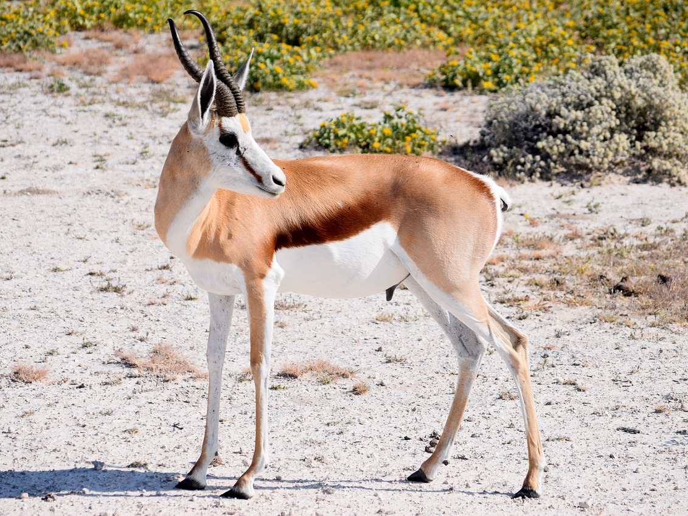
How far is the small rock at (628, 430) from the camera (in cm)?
1163.3
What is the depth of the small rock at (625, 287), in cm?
1673.4
